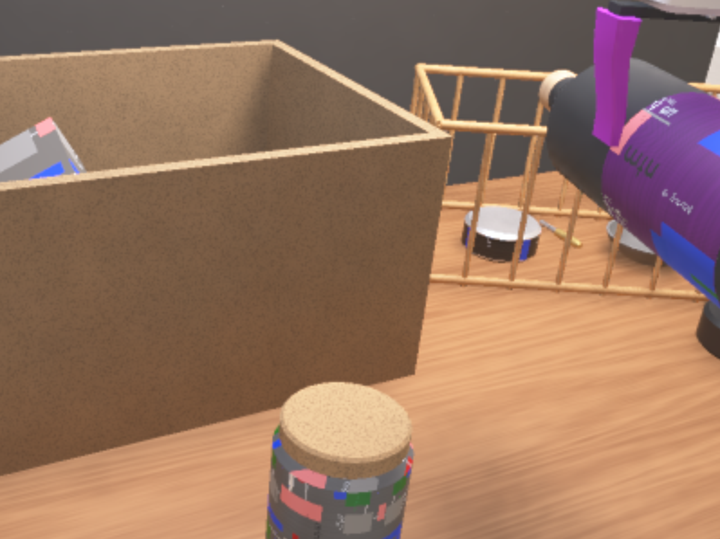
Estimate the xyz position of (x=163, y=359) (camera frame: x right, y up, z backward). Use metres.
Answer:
(-0.146, -0.067, -0.683)

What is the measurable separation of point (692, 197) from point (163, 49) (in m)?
0.563

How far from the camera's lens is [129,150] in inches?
35.73

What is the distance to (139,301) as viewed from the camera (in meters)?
0.650

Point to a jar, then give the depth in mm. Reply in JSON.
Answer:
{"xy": [336, 505], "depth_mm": 514}

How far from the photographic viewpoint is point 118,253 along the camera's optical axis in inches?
24.58

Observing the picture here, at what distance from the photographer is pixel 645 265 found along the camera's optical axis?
1.084m

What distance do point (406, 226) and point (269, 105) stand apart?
0.286 metres

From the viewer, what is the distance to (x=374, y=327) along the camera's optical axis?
30.75 inches

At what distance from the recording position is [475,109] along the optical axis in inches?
59.28

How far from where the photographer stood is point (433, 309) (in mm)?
943

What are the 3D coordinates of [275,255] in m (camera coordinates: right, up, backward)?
(-0.064, 0.011, -0.694)

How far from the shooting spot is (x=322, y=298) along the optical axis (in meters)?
0.737
